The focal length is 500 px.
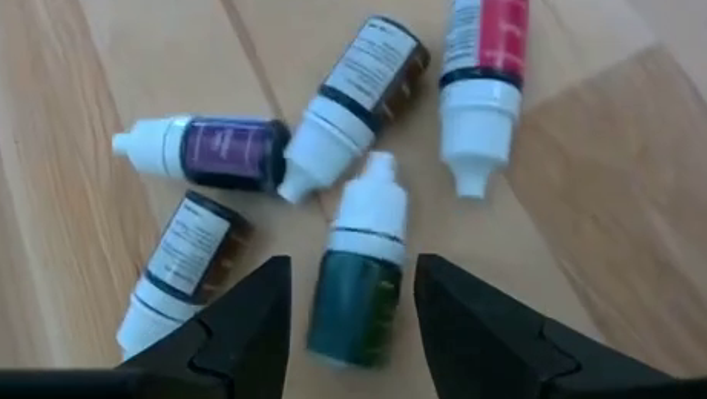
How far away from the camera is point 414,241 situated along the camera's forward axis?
122 mm

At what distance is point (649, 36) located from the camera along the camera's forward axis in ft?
0.400

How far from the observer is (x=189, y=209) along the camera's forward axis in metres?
0.116

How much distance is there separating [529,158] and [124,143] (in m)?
0.102

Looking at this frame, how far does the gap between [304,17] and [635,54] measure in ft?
0.277

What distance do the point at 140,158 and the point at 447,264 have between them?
8.1cm

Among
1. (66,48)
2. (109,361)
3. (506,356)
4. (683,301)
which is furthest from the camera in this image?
(66,48)

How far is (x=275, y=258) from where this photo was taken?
4.03 inches

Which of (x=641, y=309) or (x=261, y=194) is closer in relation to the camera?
(x=641, y=309)

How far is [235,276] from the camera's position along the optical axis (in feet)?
0.420

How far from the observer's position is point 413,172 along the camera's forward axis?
0.126 metres

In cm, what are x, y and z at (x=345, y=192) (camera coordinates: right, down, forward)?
(-0.2, -0.2, 11.3)

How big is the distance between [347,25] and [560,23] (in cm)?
5.4

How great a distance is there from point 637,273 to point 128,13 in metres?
0.159

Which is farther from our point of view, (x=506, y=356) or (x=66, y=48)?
(x=66, y=48)

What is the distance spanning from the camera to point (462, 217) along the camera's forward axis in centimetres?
12.1

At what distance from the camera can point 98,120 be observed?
14.7cm

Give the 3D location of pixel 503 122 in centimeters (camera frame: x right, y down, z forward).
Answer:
(3.2, -1.7, 10.8)

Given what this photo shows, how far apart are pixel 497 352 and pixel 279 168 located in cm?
6.7

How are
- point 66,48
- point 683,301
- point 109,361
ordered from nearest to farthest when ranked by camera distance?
point 683,301, point 109,361, point 66,48

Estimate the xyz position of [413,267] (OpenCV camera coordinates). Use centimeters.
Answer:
(1.4, 1.6, 12.1)

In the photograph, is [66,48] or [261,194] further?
[66,48]

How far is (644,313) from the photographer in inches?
4.34
